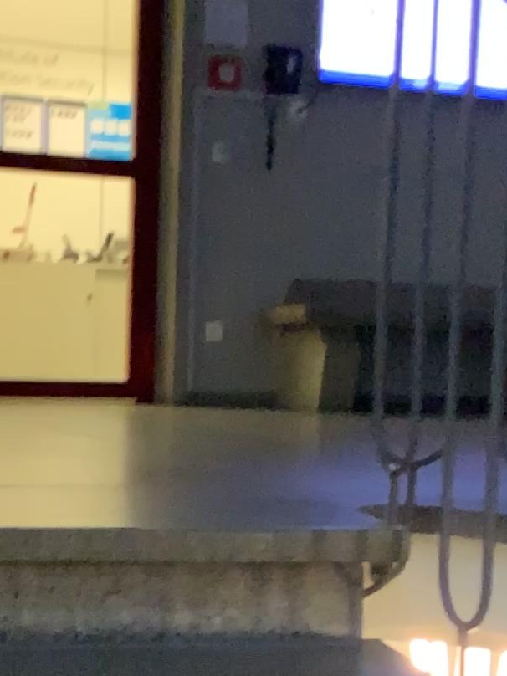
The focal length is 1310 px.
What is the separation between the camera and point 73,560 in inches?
72.6

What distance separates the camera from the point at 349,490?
226 centimetres

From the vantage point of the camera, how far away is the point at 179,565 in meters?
1.89

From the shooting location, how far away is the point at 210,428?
11.0 feet

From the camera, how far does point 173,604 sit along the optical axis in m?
1.87

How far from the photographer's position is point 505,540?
6.42 ft
